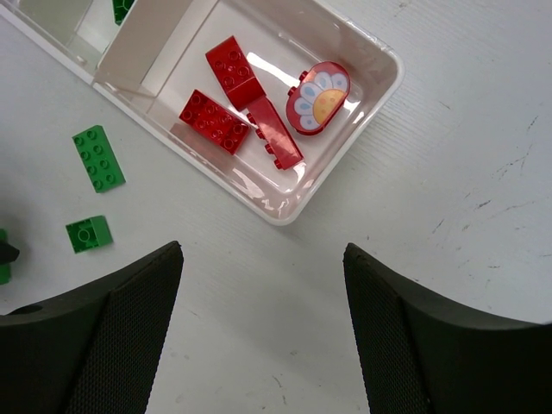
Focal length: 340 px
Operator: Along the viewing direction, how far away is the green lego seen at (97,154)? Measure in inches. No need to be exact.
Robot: 14 in
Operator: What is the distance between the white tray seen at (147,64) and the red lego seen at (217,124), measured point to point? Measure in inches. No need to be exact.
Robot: 4 in
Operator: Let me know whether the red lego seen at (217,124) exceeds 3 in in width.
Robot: No
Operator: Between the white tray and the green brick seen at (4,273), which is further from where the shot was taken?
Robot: The green brick
